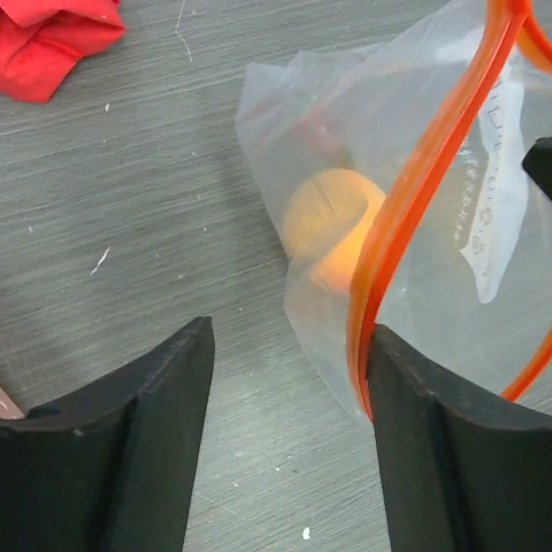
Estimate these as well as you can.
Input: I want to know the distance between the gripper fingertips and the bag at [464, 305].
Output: around 12 inches
